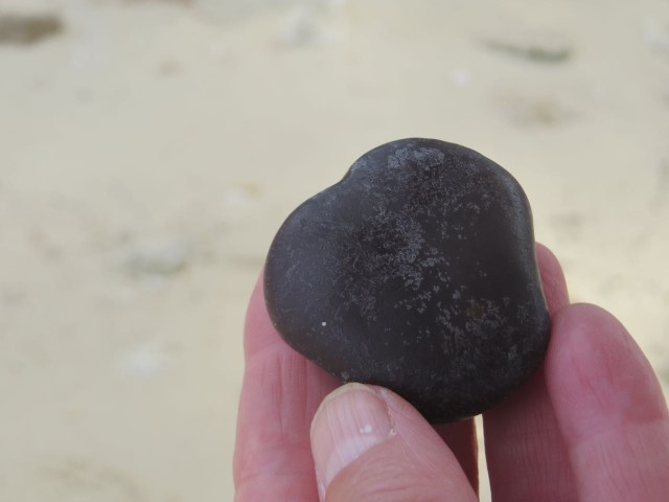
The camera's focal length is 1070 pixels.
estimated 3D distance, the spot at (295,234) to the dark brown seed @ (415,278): 2 centimeters
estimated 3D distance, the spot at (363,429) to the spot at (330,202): 4 centimeters
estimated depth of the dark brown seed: 18 centimeters
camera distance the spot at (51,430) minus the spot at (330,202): 6 centimeters
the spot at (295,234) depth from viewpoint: 19 centimeters
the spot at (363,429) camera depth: 17 centimeters
